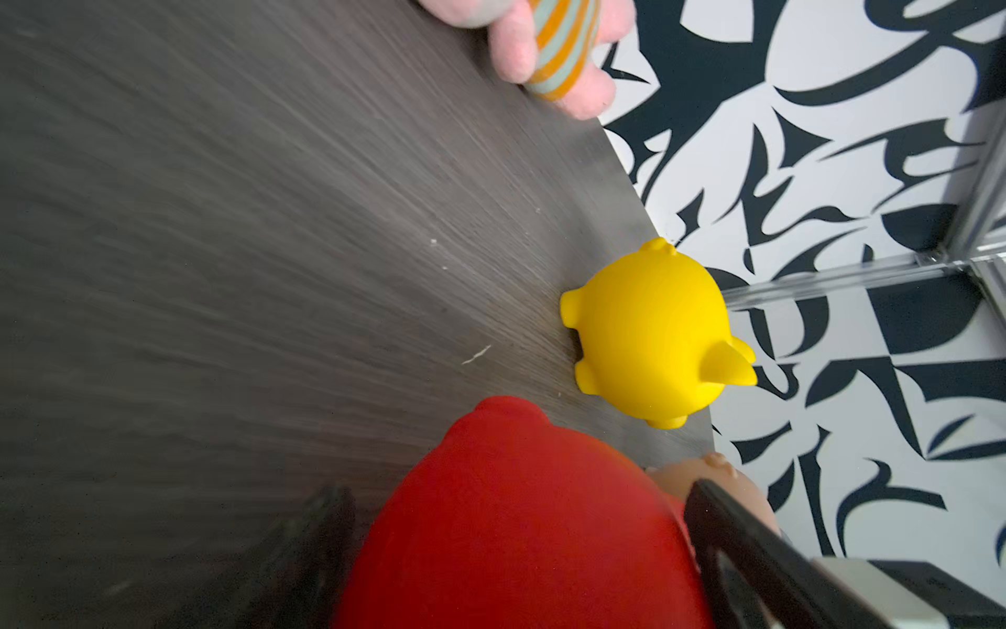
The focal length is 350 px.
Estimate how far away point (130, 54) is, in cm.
9.0
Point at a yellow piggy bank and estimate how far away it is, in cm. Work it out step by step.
Location: (665, 355)
Edge pixels: (577, 384), (723, 300)
Apparent size = √((723 − 577)² + (384 − 300)²) = 168 px
Actual size ≈ 10.9 cm
Distance = focal length × actual size / apparent size = 350 × 10.9 / 168 = 22.7 cm
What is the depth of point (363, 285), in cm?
13.3
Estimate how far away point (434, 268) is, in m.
0.165
